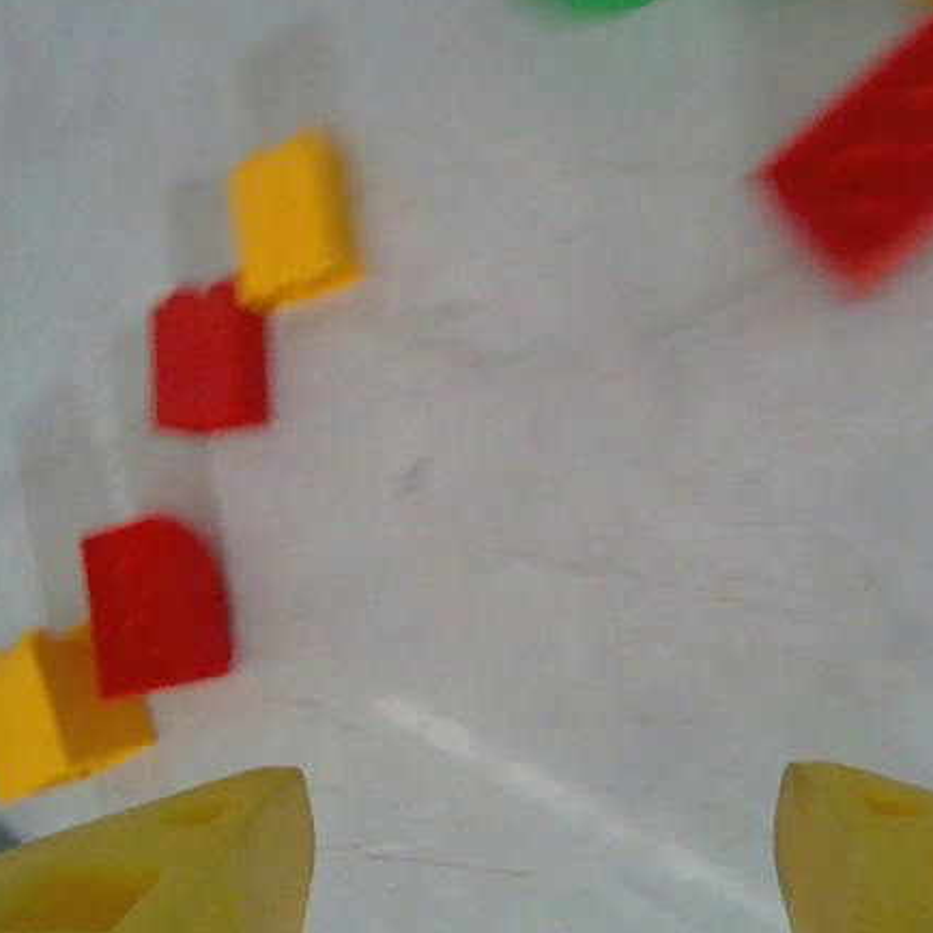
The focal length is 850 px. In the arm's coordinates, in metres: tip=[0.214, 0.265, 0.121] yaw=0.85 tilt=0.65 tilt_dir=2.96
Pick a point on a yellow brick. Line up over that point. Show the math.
Yellow brick: pixel (48, 734)
Going straight down, the gripper lands at: (712, 680)
Offset right in the picture: about -0.179 m
Offset up in the picture: about -0.019 m
Picture right, in the arm's axes = (cos(yaw), sin(yaw)) = (cos(0.85), sin(0.85)) = (0.660, 0.751)
Picture up, in the arm's axes = (-sin(yaw), cos(yaw)) = (-0.751, 0.660)
Move = offset right * picture right + offset up * picture up = -0.179 * (0.660, 0.751) + (-0.019) * (-0.751, 0.660) = (-0.104, -0.147) m
Target = tip + move = (0.214, 0.265) + (-0.104, -0.147) = (0.110, 0.118) m
Distance to move = sqrt((-0.104)^2 + (-0.147)^2) = 0.180 m
Lined up to begin with (within 0.02 m)? 0.180 >= 0.02, so no
